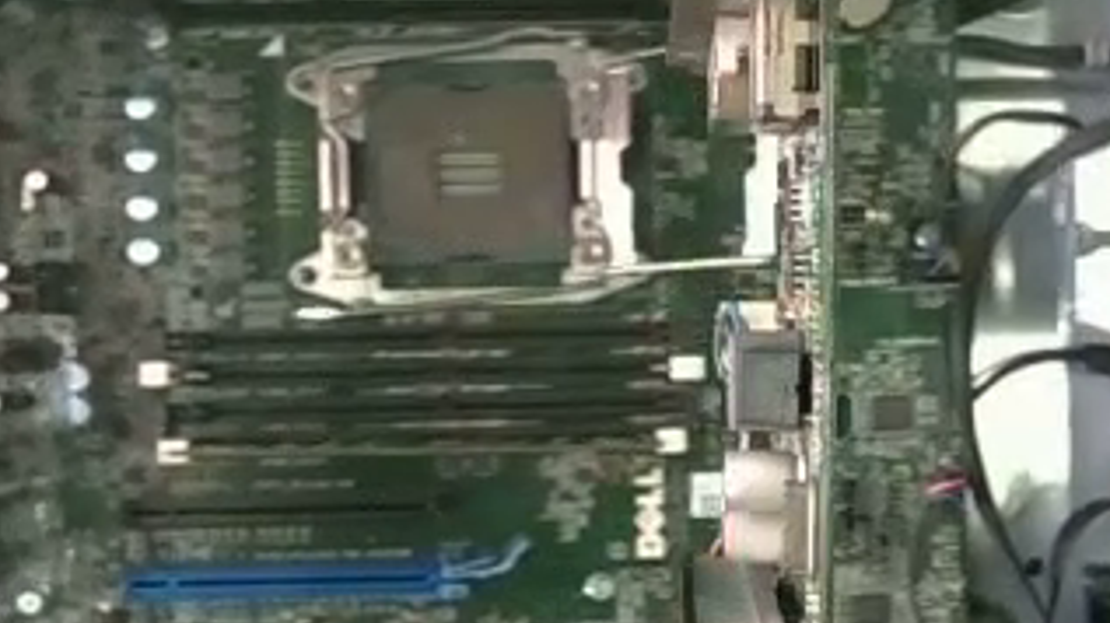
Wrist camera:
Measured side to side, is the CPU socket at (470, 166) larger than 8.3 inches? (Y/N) N
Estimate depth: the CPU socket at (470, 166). 15.7 inches
